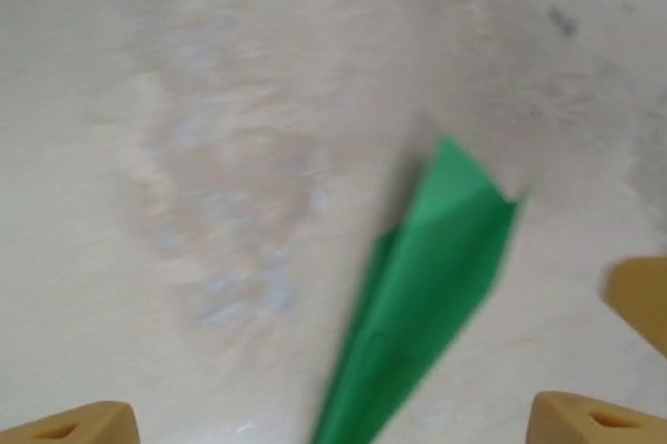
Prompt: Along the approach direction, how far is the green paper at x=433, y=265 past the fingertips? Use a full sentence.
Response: Along the gripper's pointing direction, the green paper at x=433, y=265 lies ahead of the fingertips by 18.0 cm.

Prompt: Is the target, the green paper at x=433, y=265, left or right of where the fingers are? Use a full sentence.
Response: To reach the green paper at x=433, y=265, the hand has to go right.

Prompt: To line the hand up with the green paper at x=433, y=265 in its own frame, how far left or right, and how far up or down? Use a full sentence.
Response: It's 5.3 cm right and 8.1 cm down in the gripper's frame.

